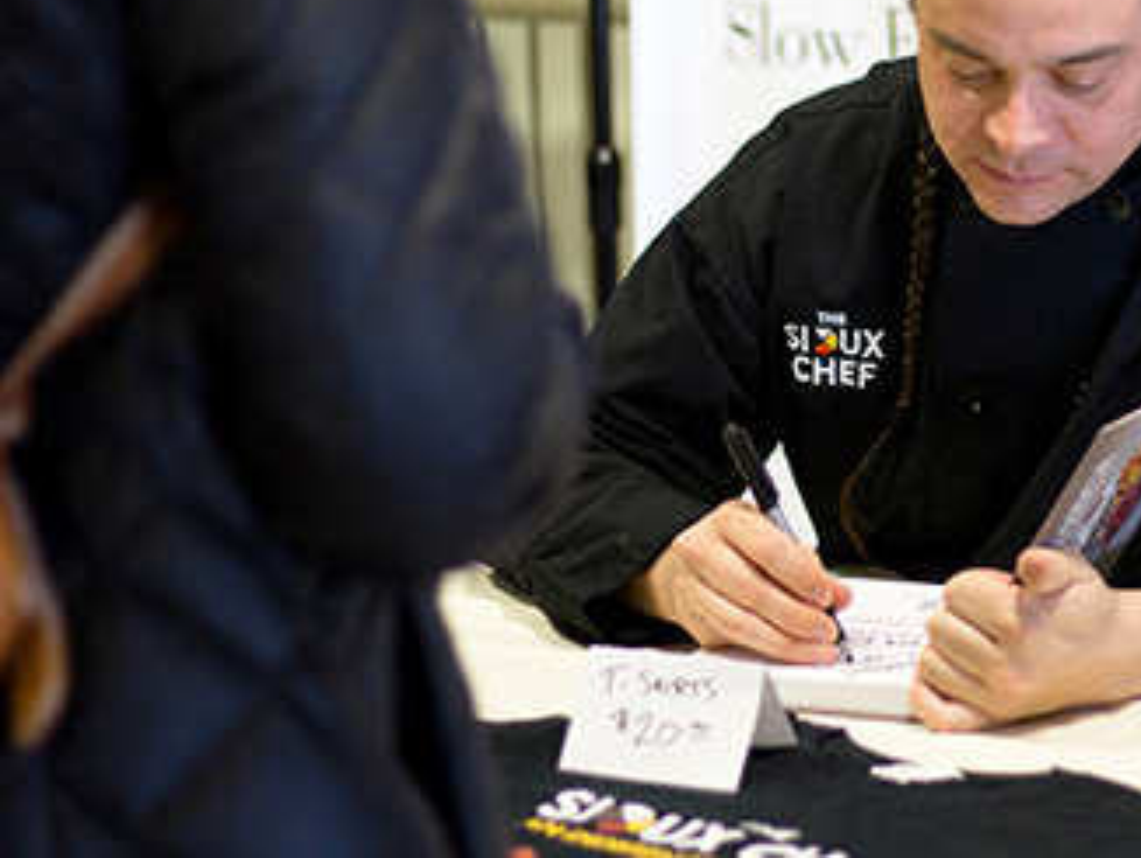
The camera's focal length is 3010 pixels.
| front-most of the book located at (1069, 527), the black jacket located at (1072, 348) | the book |
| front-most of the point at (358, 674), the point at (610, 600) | the point at (358, 674) |
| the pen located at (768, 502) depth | 5 feet |
